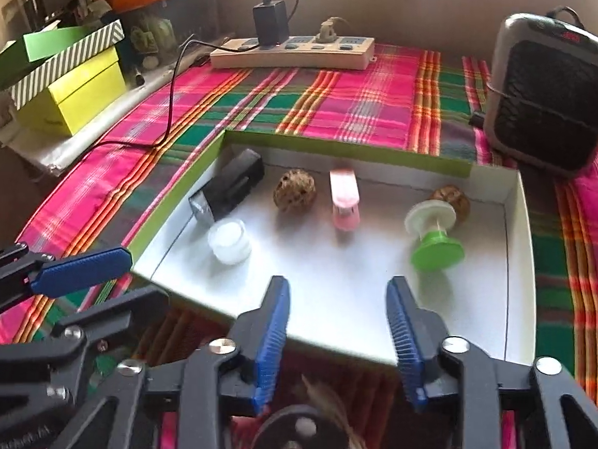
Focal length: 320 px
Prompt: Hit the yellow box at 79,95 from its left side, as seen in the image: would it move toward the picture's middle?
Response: yes

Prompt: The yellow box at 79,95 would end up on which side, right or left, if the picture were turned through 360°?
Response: left

